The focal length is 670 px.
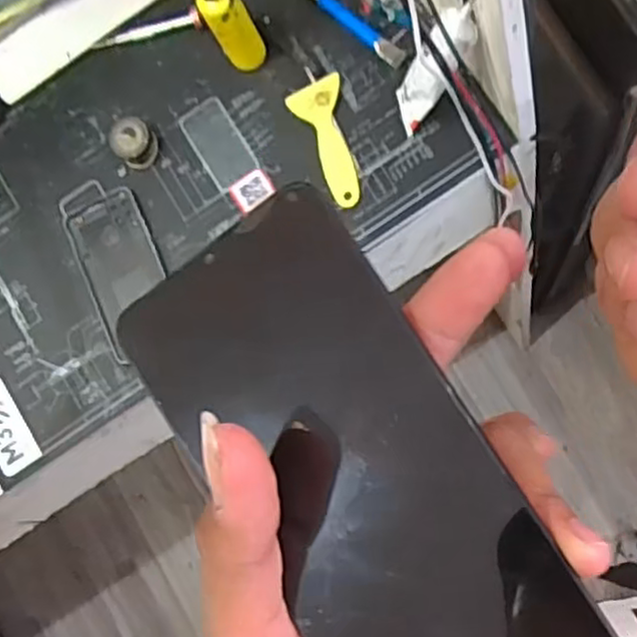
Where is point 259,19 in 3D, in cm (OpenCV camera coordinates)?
(-4.1, -26.8, 73.9)

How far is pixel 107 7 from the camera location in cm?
80.2

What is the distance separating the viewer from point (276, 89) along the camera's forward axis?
2.374 ft

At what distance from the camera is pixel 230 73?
741mm

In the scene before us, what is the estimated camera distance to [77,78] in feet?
2.580

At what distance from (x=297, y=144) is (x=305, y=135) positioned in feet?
0.037

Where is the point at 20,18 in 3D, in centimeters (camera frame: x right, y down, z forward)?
(-27.1, -27.1, 80.5)

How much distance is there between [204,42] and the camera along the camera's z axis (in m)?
0.757

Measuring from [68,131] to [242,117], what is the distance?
175 mm

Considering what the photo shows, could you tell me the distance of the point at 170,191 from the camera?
732 mm

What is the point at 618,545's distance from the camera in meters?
1.165

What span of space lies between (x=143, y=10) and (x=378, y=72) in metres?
0.253

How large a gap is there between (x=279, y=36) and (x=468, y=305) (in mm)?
611

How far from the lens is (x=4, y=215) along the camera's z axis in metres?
0.781

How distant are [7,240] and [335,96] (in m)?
0.354

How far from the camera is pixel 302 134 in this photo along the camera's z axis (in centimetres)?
70.6

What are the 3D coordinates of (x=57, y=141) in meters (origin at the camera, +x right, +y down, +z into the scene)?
(-0.240, -0.156, 0.777)
